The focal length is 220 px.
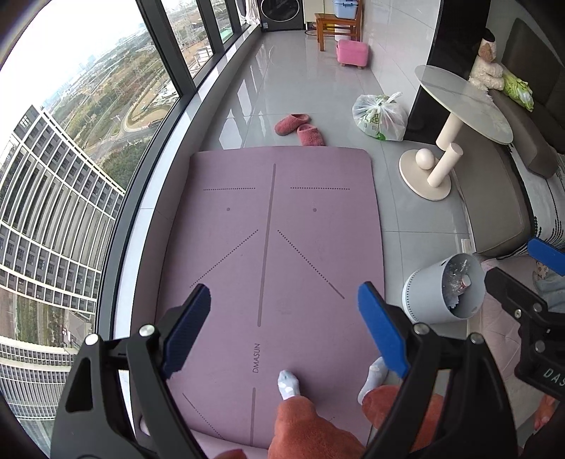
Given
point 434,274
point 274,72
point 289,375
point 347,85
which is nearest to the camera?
point 434,274

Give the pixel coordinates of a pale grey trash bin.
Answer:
[445,290]

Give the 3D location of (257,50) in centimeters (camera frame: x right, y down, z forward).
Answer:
(-29.7, -200.7, 180.7)

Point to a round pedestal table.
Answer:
[463,102]

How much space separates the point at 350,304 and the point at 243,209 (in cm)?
61.6

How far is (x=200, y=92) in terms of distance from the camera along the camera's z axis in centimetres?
118.4

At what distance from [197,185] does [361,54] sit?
171.0 cm

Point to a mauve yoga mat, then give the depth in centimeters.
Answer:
(283, 230), 91.8 centimeters

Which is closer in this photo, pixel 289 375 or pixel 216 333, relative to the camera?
pixel 289 375

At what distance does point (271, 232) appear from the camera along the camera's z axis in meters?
0.920

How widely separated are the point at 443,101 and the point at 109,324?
1488mm

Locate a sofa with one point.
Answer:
[501, 212]

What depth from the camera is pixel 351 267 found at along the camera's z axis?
82.7 centimetres

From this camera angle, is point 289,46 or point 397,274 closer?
point 397,274

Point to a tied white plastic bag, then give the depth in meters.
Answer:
[380,117], 0.956 meters

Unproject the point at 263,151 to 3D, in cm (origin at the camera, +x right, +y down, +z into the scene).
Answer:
(-10.0, -39.3, 105.1)

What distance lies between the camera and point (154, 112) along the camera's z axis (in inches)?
39.05

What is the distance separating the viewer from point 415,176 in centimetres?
94.8

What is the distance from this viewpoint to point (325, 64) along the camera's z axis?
152.1cm

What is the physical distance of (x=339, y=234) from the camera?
887mm

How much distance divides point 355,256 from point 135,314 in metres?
0.939

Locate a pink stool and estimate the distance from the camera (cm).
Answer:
(351, 53), 133.1 cm

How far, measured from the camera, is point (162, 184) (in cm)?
88.1
